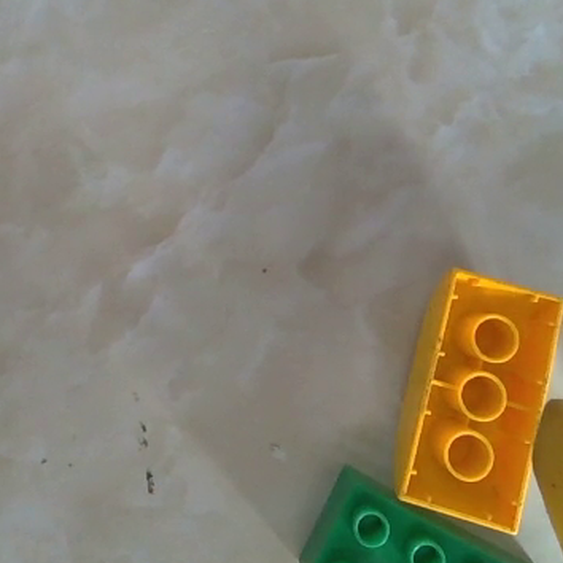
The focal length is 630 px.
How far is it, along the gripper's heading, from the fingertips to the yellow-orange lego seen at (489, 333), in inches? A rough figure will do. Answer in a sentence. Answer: The fingertips would draw level with the yellow-orange lego seen at (489, 333) after a forward move of 3 inches.
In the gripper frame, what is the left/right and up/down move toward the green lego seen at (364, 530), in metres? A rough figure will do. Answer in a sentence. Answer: Aligning the claw with the green lego seen at (364, 530) in the tool frame takes 0.04 metres right and 0.08 metres down.
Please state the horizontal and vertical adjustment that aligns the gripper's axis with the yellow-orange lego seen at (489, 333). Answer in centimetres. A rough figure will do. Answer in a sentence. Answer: The sideways and vertical offset from the gripper's axis to the yellow-orange lego seen at (489, 333) is 7 centimetres right and 4 centimetres down.
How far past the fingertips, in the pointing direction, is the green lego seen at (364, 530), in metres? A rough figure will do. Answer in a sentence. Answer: Depth-wise, along the approach, the green lego seen at (364, 530) lies in front of the fingers by 0.04 metres.
